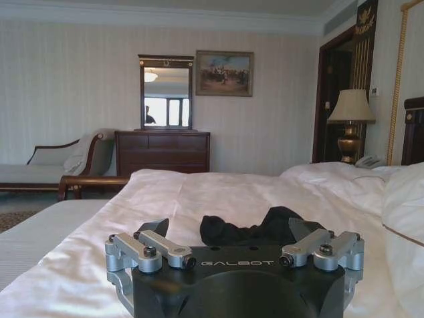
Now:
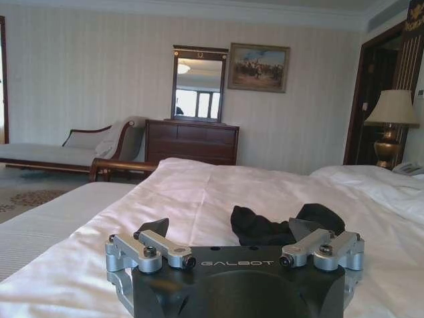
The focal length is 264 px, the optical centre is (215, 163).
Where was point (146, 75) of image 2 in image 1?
[113, 86]
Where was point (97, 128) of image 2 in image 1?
[64, 143]
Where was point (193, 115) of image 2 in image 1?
[164, 123]
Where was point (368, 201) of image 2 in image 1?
[332, 197]
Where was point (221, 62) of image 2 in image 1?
[187, 69]
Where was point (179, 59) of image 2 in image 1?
[145, 68]
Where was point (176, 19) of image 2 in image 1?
[139, 29]
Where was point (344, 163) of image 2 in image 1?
[313, 160]
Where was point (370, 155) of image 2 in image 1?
[336, 151]
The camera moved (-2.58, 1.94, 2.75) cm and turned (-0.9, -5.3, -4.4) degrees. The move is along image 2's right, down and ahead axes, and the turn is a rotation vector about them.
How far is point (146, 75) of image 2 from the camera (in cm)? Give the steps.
Match in image 1: (113, 86)
Lens distortion: small
With the camera's turn undone = (113, 86) rotated by (0.9, 5.3, 4.4) degrees = (146, 77)
Disparity in y = 77 - 75 = 2 px, too small to triangulate
Estimated depth ≈ 363.2 cm
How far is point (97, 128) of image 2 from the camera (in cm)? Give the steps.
Match in image 1: (64, 143)
Lens distortion: small
With the camera's turn undone = (64, 143) rotated by (0.9, 5.3, 4.4) degrees = (97, 130)
Disparity in y = 130 - 128 = 2 px, too small to triangulate
Estimated depth ≈ 374.9 cm
